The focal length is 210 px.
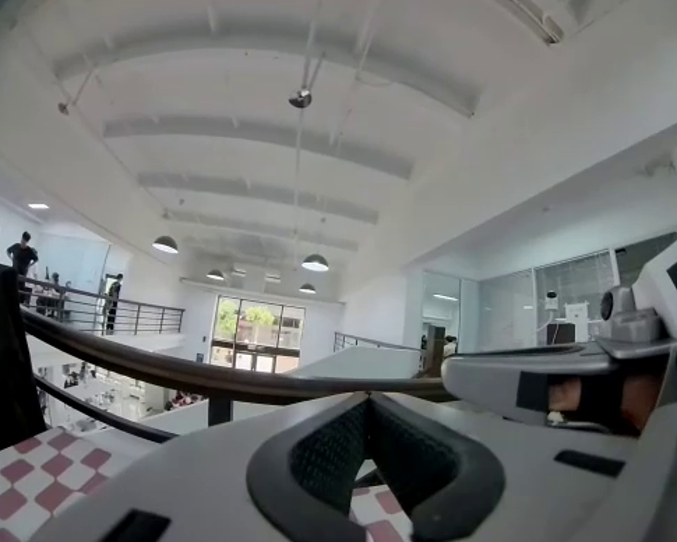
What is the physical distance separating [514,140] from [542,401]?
82.55 inches

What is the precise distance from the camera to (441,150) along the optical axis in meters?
2.451

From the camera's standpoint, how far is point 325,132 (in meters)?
2.689

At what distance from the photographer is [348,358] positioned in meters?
1.827

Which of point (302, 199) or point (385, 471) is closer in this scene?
point (385, 471)

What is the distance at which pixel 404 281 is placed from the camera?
3.278 meters

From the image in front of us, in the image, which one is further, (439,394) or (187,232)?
(187,232)

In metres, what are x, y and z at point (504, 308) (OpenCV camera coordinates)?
(2.862, 0.597, 2.941)

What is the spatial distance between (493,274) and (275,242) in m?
5.033

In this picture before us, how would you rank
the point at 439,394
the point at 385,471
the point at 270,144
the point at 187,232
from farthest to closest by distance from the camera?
1. the point at 187,232
2. the point at 270,144
3. the point at 439,394
4. the point at 385,471

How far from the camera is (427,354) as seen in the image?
78.24 inches

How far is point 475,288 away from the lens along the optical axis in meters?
3.477

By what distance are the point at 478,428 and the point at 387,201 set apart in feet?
13.508

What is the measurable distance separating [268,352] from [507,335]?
578.9cm

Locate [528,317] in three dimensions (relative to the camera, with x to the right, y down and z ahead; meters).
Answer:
(2.940, 0.679, 2.452)

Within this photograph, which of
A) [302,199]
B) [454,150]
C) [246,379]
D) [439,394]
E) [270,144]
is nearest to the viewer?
[246,379]

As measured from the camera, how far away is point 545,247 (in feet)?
7.358

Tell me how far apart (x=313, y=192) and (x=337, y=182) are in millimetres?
558

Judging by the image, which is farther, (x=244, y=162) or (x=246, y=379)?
(x=244, y=162)

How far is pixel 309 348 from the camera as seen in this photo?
18.780ft

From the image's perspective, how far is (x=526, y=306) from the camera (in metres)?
2.519

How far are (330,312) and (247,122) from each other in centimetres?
487.6

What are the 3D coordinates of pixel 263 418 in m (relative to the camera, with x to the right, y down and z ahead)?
(-0.032, 0.058, 0.071)
